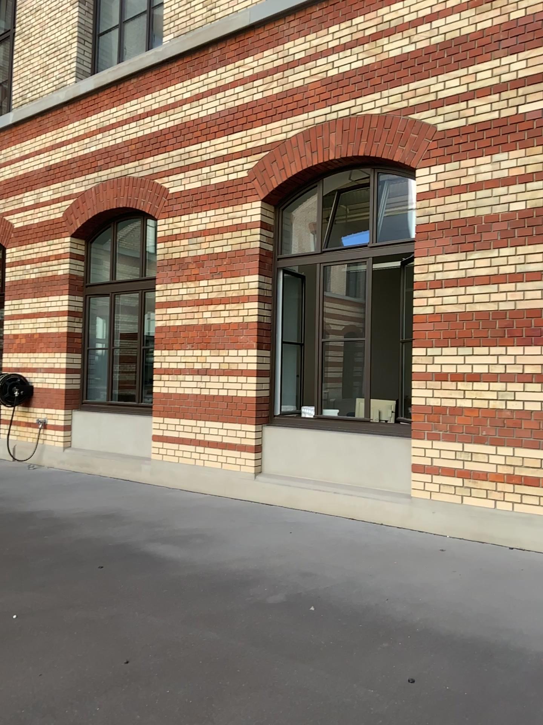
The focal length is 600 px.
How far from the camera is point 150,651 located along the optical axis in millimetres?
2947

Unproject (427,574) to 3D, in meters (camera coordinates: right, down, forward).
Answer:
(1.02, 1.42, 4.00)

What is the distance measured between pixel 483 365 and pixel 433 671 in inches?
106

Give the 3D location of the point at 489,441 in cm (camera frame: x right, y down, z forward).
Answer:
(173, 65, 482)

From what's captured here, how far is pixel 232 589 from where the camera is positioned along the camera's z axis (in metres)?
3.76

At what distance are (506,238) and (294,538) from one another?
2.91 metres

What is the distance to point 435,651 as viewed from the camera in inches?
117

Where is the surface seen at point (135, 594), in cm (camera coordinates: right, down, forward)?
(-83, 141, 364)

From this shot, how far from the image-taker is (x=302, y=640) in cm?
308

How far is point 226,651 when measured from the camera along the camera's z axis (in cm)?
295

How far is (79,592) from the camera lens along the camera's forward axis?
368 centimetres

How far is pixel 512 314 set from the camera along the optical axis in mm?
4680

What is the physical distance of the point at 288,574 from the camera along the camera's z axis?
4020 mm

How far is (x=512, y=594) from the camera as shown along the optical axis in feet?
12.0
